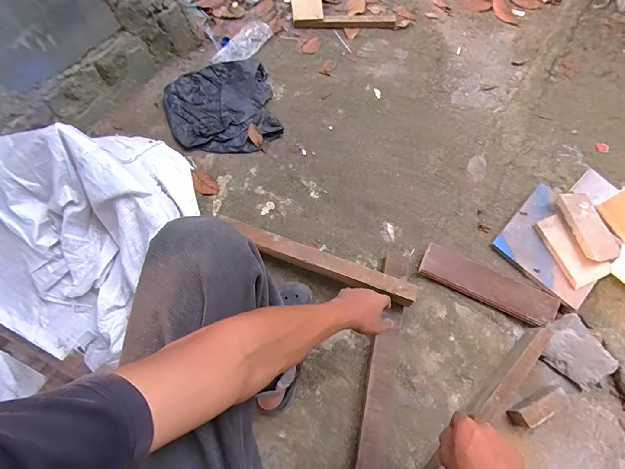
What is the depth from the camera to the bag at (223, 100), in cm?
101.6
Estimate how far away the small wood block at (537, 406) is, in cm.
71.3
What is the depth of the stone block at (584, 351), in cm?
75.6
